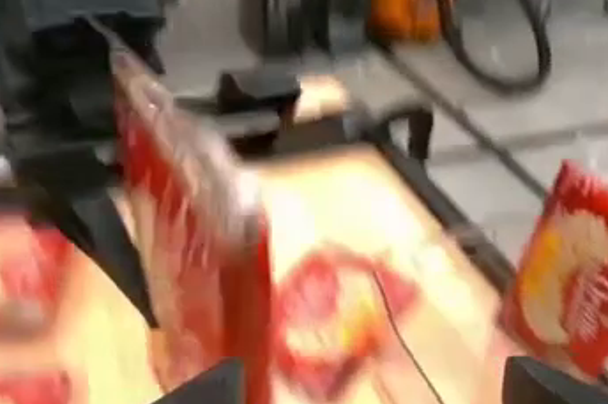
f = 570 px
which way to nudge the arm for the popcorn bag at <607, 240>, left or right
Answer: Right
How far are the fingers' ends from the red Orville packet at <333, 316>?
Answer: About 39 centimetres
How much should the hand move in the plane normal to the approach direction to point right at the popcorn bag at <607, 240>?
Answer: Right: 19 centimetres and down: 6 centimetres
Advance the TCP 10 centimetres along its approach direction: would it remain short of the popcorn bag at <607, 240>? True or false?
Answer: True
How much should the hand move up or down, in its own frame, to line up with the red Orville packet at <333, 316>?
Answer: Down: 15 centimetres
